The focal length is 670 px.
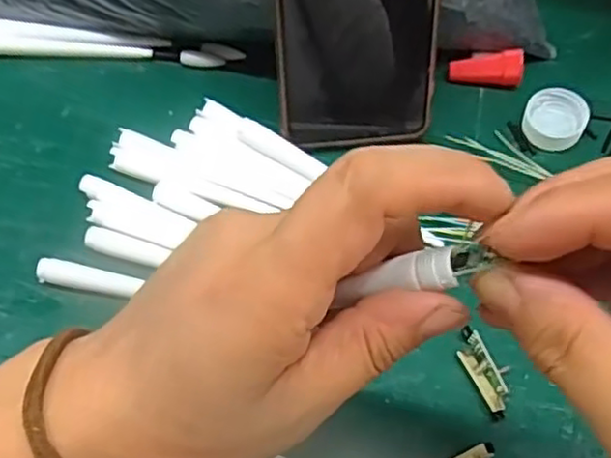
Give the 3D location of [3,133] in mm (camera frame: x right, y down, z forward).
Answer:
(-164, -48, 383)

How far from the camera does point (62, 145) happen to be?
1.235 ft

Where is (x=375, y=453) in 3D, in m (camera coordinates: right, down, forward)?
(0.031, 0.099, 0.280)

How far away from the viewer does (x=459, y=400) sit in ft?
0.955

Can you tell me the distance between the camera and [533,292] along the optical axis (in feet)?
0.514

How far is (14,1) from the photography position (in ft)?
1.313

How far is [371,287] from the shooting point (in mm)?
181

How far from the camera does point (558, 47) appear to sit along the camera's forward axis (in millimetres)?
415

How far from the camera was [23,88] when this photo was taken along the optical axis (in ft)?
1.317

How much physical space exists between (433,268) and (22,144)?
0.281 m

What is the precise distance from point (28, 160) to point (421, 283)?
269 mm

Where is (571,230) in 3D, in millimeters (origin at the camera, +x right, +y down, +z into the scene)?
(57, 1, 144)

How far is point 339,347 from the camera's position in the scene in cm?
17.4

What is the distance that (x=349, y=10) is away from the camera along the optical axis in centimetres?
76.6
